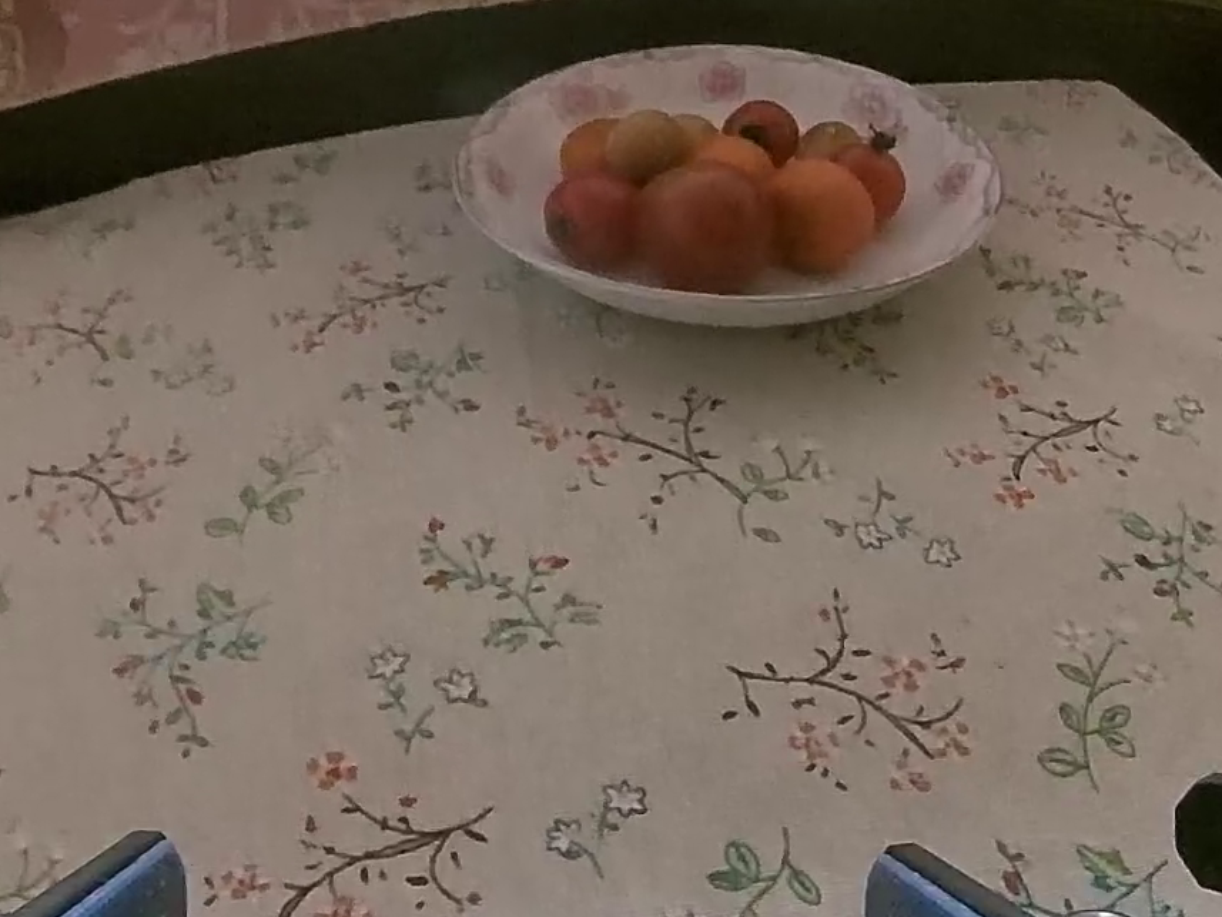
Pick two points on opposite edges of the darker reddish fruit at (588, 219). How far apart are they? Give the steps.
True span ≈ 2.9 cm
Endpoints: (543, 211), (636, 228)
Apparent span = √((636 - 543)² + (228 - 211)²) = 95 px
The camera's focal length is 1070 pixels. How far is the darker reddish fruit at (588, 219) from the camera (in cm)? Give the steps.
Depth = focal length × true span / apparent span = 1070 × 2.9 / 95 = 32.7 cm
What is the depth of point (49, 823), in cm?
22.4
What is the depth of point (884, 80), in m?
0.35
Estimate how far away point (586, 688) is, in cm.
23.9
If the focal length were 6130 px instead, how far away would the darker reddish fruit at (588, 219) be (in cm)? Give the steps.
Depth = focal length × true span / apparent span = 6130 × 2.9 / 95 = 187.1 cm
